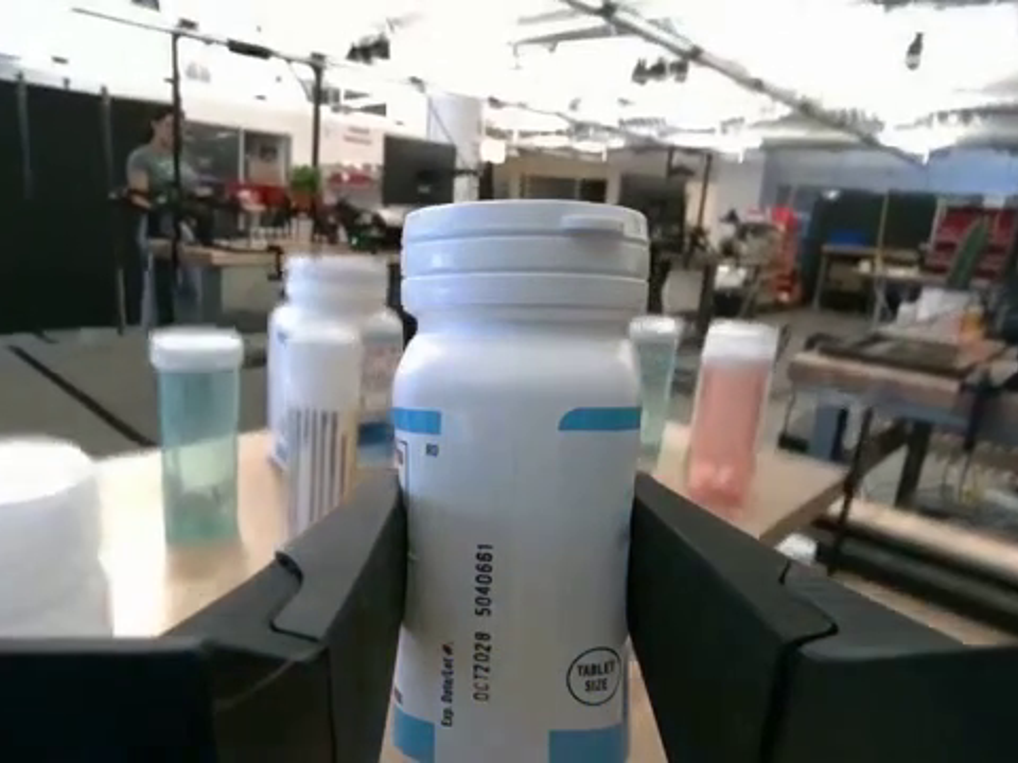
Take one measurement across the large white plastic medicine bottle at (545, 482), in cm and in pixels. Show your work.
Real size ≈ 3.1 cm
Opposite edges: (400, 478), (633, 486)
Size in pixels = sqrt((633 - 400)^2 + (486 - 478)^2) = 233 px
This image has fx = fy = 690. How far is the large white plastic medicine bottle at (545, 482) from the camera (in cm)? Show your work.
Distance = focal length * real size / size in pixels = 690 * 3.1 / 233 = 9.2 cm
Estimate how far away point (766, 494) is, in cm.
28.1
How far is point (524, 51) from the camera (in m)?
5.053
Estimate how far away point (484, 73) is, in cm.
505.1
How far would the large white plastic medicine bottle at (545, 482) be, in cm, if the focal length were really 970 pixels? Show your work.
Distance = focal length * real size / size in pixels = 970 * 3.1 / 233 = 12.9 cm
